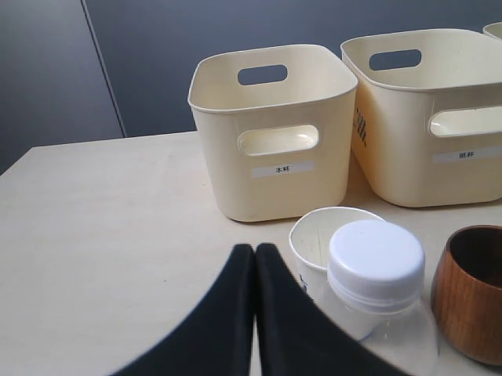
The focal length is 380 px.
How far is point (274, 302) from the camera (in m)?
0.08
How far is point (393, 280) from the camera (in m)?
0.21
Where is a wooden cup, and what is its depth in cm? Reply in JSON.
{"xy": [471, 289], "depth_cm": 26.4}
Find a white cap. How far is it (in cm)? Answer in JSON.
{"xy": [376, 262], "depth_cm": 22.1}
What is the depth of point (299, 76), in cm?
61.5
